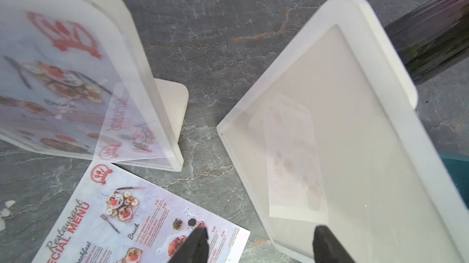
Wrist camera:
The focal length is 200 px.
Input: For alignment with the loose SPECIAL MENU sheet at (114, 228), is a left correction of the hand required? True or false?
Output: true
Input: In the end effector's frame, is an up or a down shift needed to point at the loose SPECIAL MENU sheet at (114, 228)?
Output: The gripper should go down.
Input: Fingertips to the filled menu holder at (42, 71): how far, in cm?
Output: I estimate 13.0 cm.
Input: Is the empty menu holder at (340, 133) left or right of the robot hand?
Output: For the empty menu holder at (340, 133), it's right.
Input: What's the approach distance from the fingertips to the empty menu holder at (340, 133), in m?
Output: Estimated 0.043 m.
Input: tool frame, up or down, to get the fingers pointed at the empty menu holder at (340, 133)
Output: Move the gripper up.
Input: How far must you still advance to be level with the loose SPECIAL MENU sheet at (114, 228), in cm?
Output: 9.9 cm or so.
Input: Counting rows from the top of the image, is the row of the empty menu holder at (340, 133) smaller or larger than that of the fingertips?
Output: The row number is smaller for the empty menu holder at (340, 133).
